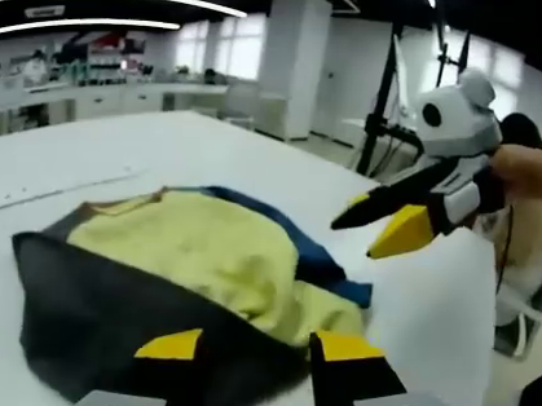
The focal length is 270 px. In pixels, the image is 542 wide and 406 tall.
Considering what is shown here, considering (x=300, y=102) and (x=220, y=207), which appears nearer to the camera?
(x=220, y=207)

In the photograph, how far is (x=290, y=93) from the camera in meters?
4.098

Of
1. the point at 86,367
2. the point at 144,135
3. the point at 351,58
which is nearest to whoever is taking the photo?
the point at 86,367

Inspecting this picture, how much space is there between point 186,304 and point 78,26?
655.6 centimetres

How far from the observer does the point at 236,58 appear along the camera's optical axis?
4.960m

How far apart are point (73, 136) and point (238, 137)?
47.7 centimetres

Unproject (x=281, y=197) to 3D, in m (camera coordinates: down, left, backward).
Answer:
(-0.010, -0.017, -0.445)

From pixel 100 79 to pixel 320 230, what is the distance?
557.5 cm

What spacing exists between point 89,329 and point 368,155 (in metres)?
0.852

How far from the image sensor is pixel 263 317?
0.168 metres

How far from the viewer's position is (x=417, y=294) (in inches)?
10.78

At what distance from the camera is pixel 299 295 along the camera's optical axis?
0.597ft

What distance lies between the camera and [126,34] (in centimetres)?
461.7

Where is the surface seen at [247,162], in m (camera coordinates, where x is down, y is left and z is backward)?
(-0.087, 0.049, -0.577)

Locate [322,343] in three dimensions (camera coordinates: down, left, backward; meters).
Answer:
(0.054, -0.021, -0.095)

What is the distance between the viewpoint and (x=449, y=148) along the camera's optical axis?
0.679 ft

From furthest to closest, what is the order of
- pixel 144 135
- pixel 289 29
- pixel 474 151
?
pixel 289 29 → pixel 144 135 → pixel 474 151

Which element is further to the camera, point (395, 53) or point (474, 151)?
point (395, 53)

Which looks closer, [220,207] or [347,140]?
[220,207]

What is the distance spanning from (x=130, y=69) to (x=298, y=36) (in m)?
3.171

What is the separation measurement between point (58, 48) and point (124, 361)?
631.2 cm

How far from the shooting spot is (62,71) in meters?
3.732

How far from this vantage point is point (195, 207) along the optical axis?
295 mm
